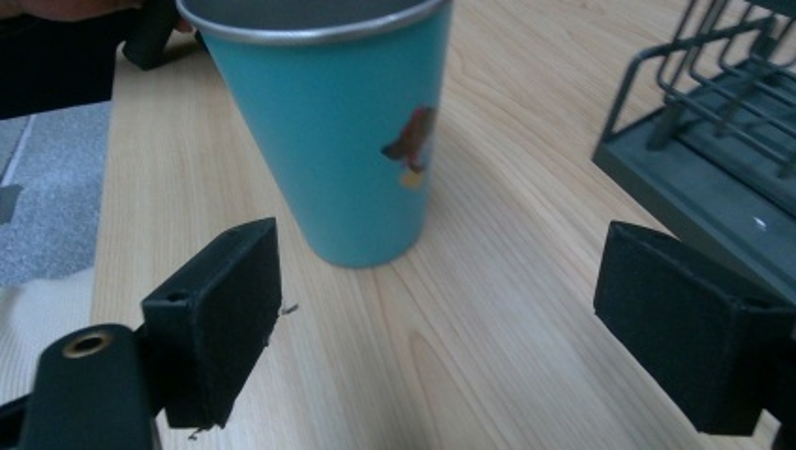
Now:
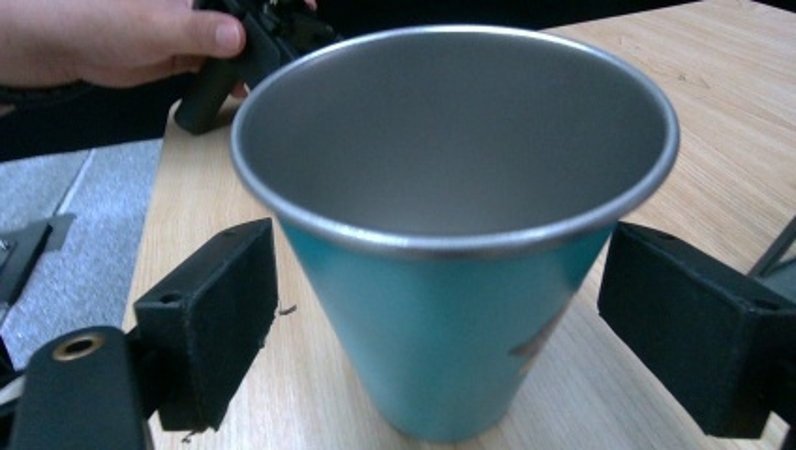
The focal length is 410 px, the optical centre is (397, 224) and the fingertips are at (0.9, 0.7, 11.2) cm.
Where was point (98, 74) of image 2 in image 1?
[43, 7]
